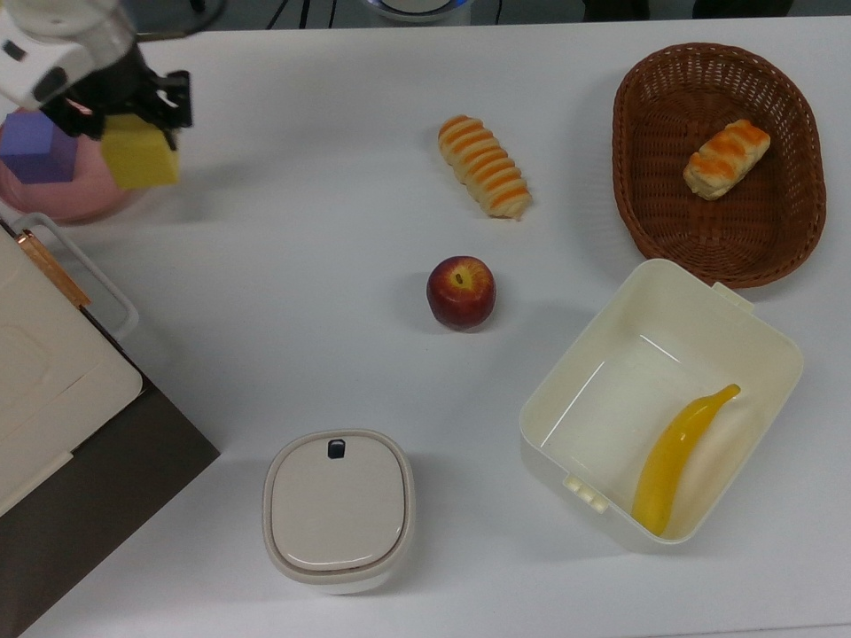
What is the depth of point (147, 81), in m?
0.733
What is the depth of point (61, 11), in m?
0.597
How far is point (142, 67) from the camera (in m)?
0.717
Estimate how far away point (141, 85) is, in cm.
73.3
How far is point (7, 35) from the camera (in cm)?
62.3
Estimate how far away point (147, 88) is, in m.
0.738
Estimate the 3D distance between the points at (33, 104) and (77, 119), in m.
0.157
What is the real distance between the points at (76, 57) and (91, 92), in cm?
6.3
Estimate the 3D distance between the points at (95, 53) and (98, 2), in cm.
4.7
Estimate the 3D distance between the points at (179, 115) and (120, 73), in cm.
9.9
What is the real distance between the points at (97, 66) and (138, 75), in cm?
5.8
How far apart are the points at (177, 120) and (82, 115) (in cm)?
9.3
